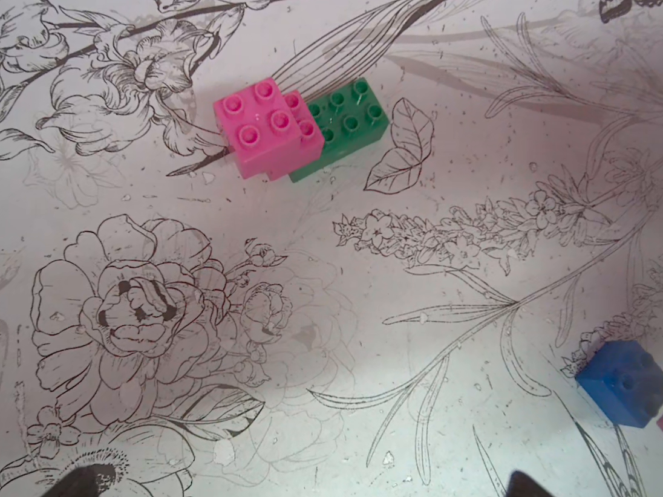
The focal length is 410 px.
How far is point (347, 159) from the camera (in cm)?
25.1
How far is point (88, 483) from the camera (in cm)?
9.3
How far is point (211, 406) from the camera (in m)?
0.216
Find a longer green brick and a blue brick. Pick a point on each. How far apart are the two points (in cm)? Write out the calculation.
Longer green brick: pixel (352, 119), depth ~ 23.3 cm
Blue brick: pixel (625, 386), depth ~ 21.7 cm
Offset in the image plane ~ 20.0 cm
Depth offset = 23.3 - 21.7 = 1.6 cm
Distance = sqrt(offset in the image plane**2 + depth offset**2) = sqrt(20.0**2 + 1.6**2) = 20.1 cm
